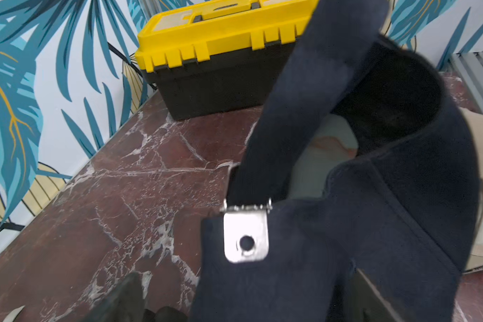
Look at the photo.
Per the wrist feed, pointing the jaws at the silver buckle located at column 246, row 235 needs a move up.
